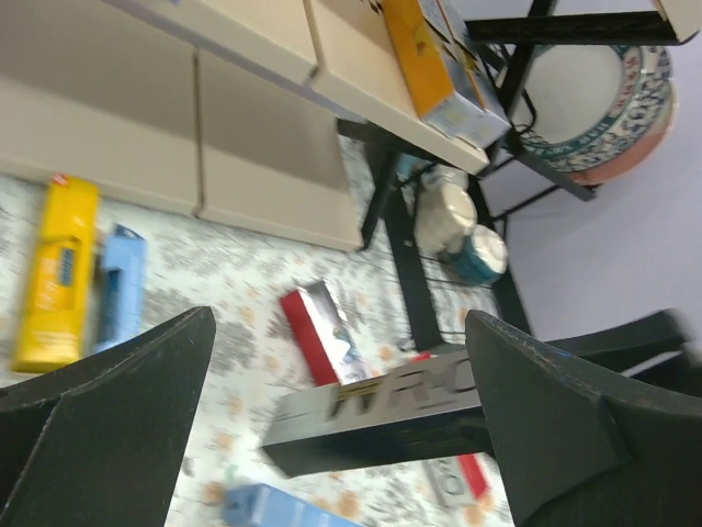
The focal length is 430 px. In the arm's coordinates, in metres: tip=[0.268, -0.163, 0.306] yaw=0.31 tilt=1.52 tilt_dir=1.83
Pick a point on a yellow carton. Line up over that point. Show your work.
Yellow carton: pixel (64, 258)
Going straight down, the gripper lands at: (103, 445)
Offset right in the picture ≈ -0.071 m
Offset up in the picture ≈ 0.128 m
Picture right, in the arm's axes = (cos(yaw), sin(yaw)) = (cos(0.31), sin(0.31)) = (0.952, 0.305)
Picture up, in the arm's axes = (-sin(yaw), cos(yaw)) = (-0.305, 0.952)
Move = offset right * picture right + offset up * picture up = -0.071 * (0.952, 0.305) + 0.128 * (-0.305, 0.952) = (-0.107, 0.100) m
Target = tip + move = (0.268, -0.163) + (-0.107, 0.100) = (0.161, -0.063) m
Length of the move = sqrt((-0.107)^2 + 0.100^2) = 0.146 m
Lined up before the move (within 0.02 m)? 0.146 >= 0.02, so no
